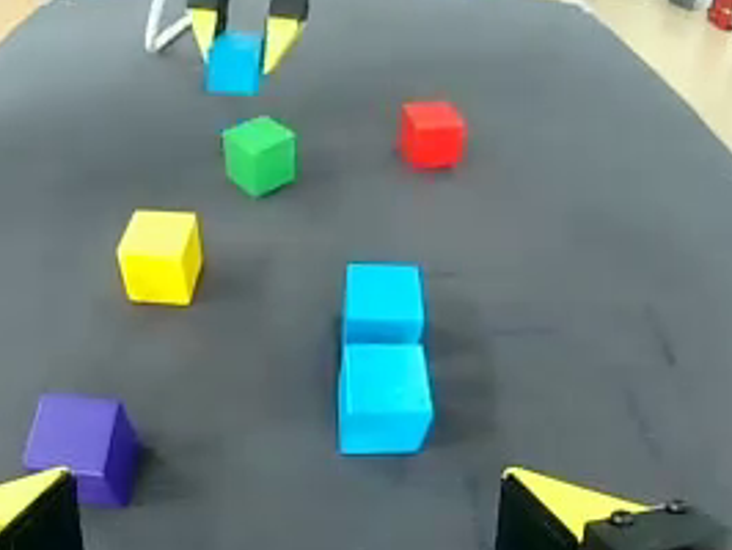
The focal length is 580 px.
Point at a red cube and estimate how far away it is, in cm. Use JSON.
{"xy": [436, 130], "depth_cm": 33.0}
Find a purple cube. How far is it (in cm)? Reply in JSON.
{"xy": [81, 433], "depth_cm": 18.0}
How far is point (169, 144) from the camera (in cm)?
36.4
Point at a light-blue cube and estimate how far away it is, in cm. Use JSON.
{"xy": [386, 391], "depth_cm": 19.7}
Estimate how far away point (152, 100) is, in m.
0.41
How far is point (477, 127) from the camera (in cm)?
38.5
